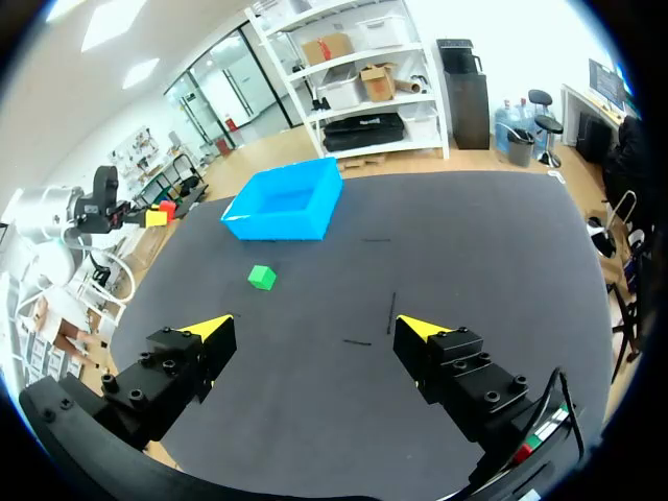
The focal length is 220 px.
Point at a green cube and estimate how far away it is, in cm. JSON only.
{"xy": [263, 277], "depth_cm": 34.6}
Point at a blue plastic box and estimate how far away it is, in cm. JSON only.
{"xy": [286, 203], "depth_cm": 51.0}
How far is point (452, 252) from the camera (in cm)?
27.6
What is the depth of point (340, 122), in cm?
184.6
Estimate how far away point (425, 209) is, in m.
0.345
